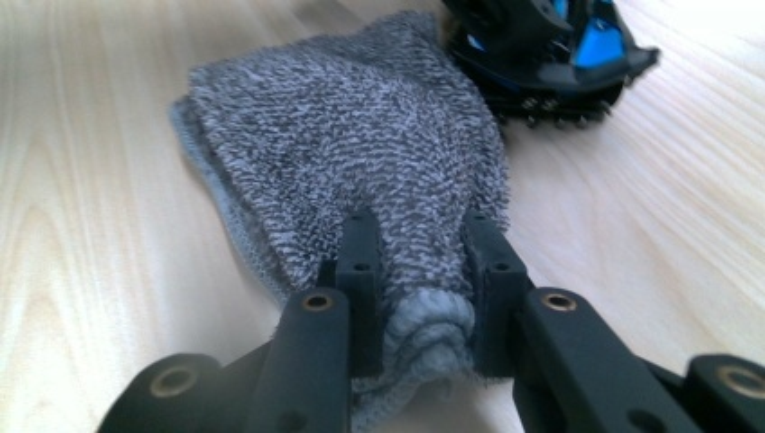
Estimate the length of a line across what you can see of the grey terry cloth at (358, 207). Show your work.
Physical size: about 8.0 cm
Edges: (251, 266), (498, 132)
Size in pixels = sqrt((498 - 251)^2 + (266 - 132)^2) = 281 px
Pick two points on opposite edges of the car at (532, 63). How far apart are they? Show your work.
Physical size: about 6.3 cm
Edges: (455, 63), (655, 63)
Size in pixels = 655 - 455 = 200 px
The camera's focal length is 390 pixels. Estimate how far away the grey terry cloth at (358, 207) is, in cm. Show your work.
Distance = focal length * physical size / size in pixels = 390 * 8.0 / 281 = 11.1 cm
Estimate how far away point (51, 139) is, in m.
0.18
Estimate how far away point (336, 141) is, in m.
0.10
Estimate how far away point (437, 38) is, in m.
0.14
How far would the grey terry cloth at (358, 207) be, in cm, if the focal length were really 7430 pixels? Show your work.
Distance = focal length * physical size / size in pixels = 7430 * 8.0 / 281 = 211.5 cm
